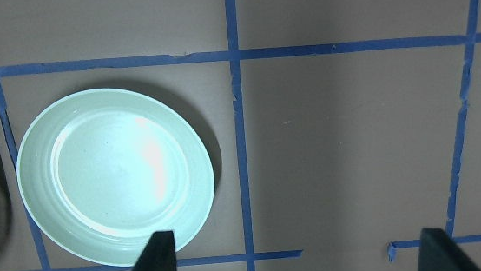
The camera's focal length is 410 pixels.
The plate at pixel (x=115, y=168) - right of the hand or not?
no
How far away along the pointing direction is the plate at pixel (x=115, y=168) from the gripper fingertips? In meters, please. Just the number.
0.261
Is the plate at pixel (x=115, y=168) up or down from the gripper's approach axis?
down
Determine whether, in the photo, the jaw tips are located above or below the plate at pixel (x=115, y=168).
below
